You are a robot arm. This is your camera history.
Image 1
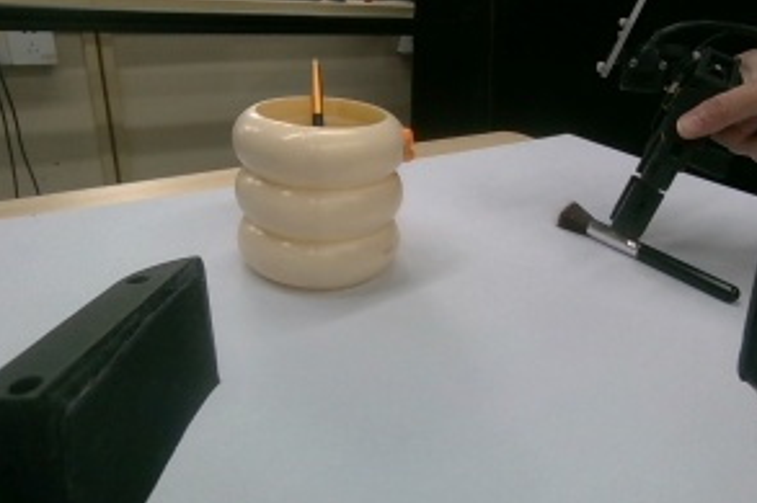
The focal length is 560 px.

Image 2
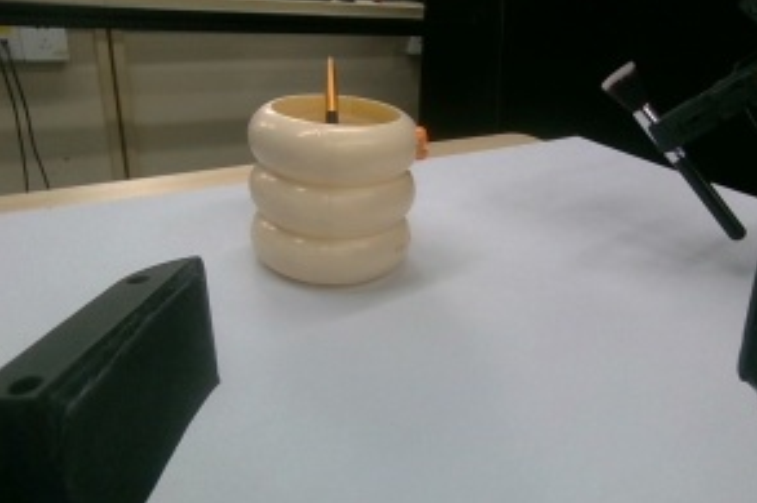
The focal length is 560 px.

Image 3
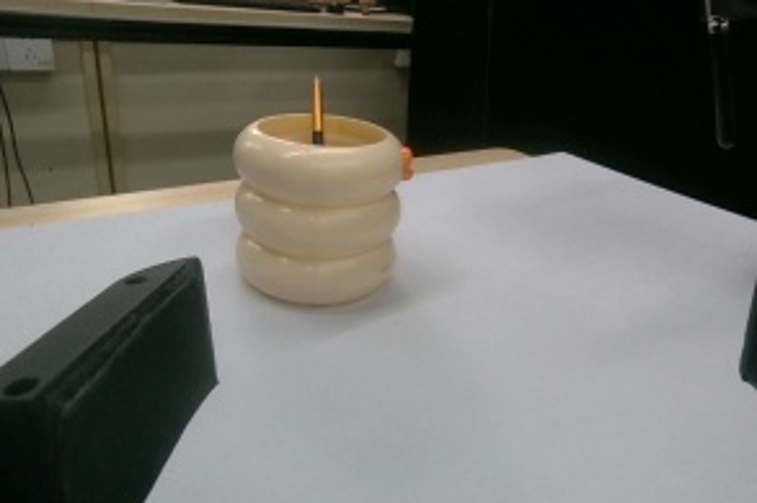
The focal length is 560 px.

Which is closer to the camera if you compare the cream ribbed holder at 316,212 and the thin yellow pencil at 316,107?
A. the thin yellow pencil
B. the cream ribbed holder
B. the cream ribbed holder
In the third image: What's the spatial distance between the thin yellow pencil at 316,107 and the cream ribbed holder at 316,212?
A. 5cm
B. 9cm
B. 9cm
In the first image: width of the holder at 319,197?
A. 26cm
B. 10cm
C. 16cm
B. 10cm
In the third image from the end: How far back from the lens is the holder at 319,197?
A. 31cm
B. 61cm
A. 31cm
